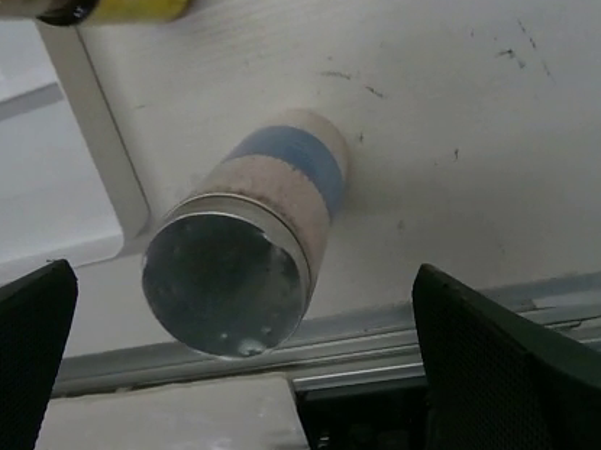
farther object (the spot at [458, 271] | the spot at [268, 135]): the spot at [458, 271]
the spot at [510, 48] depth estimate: 0.282 meters
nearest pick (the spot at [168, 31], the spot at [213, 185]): the spot at [213, 185]
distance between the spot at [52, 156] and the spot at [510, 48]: 0.267 meters
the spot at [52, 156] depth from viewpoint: 0.342 meters
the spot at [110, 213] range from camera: 0.352 meters
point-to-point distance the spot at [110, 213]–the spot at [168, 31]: 0.120 meters
